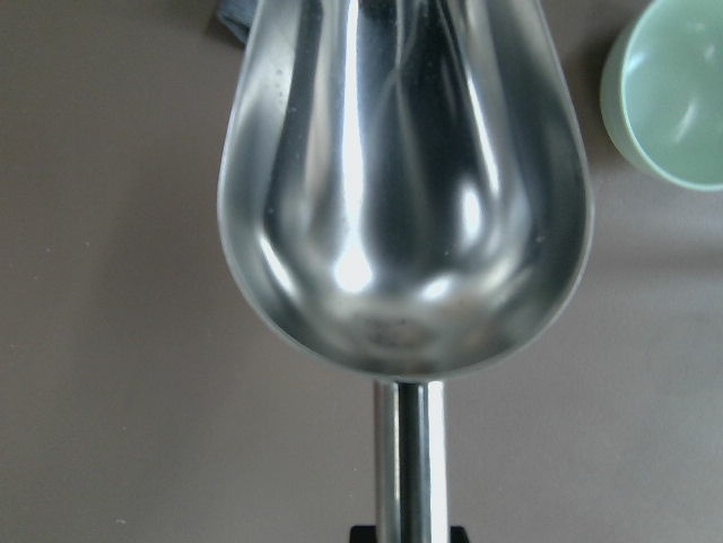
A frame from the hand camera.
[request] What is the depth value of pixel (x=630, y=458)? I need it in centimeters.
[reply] 43cm
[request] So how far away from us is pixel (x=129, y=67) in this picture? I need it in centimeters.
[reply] 31cm
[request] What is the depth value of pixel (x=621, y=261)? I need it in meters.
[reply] 0.40m
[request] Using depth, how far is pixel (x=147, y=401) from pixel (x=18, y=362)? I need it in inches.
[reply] 3in
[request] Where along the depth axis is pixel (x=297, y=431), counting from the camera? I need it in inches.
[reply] 15in
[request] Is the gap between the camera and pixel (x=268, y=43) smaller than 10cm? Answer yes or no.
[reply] no
